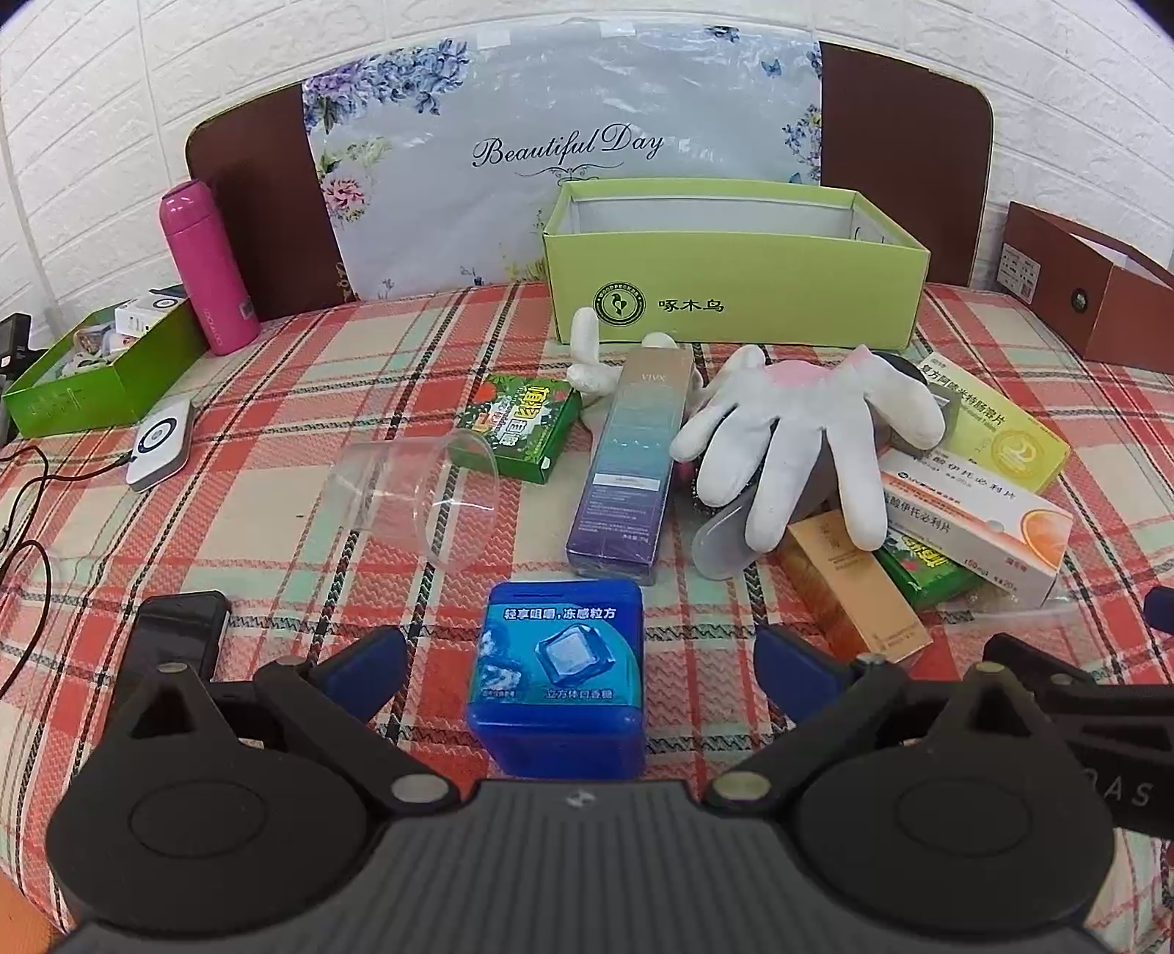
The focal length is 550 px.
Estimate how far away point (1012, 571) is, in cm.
17.8
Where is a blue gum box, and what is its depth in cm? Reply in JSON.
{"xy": [560, 668], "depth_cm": 16.1}
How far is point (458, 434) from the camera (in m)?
0.304
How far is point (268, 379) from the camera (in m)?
0.418
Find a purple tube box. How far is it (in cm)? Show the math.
Location: (629, 463)
Edge pixels: (593, 446), (672, 466)
Size in the image = sqrt((672 - 593)**2 + (466 - 446)**2) = 81 px
Actual size ~ 4.2 cm
Distance = focal length * actual size / size in the image = 550 * 4.2 / 81 = 28.5 cm
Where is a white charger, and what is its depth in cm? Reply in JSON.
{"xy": [158, 441], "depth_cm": 34.2}
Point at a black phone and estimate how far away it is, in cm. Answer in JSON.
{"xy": [180, 628], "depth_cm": 23.0}
